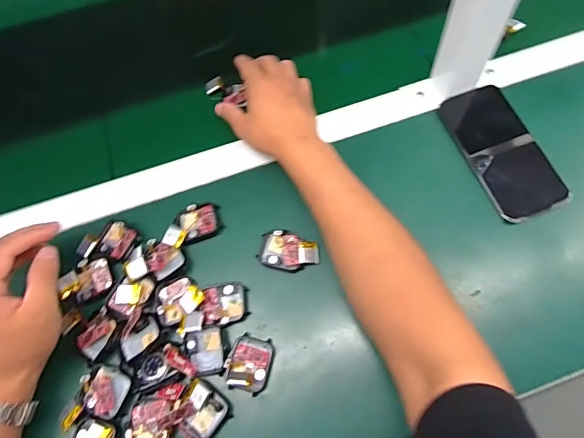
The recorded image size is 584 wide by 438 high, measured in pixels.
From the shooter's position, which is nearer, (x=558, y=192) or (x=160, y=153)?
(x=558, y=192)

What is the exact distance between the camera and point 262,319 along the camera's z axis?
425mm

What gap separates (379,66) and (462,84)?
113mm

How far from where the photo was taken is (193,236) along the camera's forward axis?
449 millimetres

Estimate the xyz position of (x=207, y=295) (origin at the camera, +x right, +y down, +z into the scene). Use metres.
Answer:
(-0.080, 0.072, 0.422)

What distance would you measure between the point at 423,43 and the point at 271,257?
329 mm

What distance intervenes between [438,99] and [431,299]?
253 mm

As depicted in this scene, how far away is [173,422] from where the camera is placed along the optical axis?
38.5 cm

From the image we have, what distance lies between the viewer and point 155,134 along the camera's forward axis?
49.9 centimetres

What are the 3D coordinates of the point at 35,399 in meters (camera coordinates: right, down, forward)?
(-0.221, 0.154, 0.399)

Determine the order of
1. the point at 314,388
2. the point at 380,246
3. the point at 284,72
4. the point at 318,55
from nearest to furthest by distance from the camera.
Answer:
the point at 380,246 → the point at 314,388 → the point at 284,72 → the point at 318,55

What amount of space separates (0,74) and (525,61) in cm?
79.1

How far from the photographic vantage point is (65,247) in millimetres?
448

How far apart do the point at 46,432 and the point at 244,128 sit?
12.89 inches

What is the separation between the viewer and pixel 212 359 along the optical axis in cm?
40.9

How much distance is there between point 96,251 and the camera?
1.476 feet

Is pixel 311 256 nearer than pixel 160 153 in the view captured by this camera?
Yes

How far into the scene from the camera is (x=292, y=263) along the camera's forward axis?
42.5 centimetres

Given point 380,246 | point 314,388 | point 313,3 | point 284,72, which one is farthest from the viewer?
point 313,3

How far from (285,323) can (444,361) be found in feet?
0.518

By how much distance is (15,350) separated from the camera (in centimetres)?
36.9

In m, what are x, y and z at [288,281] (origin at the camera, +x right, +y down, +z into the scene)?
(-0.002, 0.060, 0.431)

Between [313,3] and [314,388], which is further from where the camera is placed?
[313,3]
